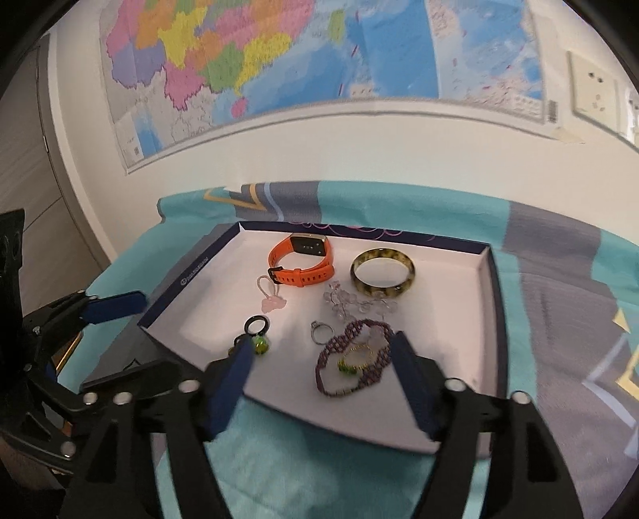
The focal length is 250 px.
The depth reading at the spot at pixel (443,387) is 2.9 inches.
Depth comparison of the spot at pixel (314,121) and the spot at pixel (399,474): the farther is the spot at pixel (314,121).
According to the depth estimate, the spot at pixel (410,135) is 9.5 inches from the camera.
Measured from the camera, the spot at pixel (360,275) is 9.1 inches away.
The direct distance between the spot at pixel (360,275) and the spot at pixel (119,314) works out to 8.5 inches.
